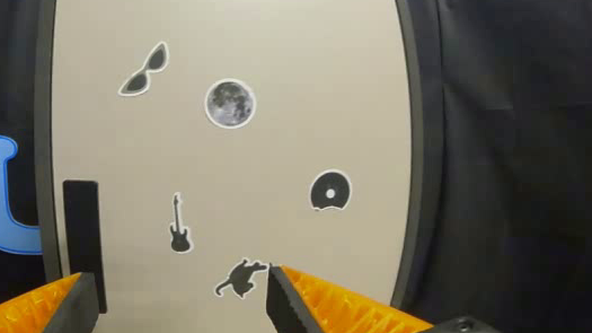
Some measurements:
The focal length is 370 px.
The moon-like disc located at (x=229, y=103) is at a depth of 318 mm.
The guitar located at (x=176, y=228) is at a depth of 313 mm.
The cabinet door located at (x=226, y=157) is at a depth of 321 mm.
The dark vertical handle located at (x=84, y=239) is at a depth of 285 mm.
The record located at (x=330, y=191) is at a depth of 361 mm.
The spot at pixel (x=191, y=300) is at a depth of 325 mm.
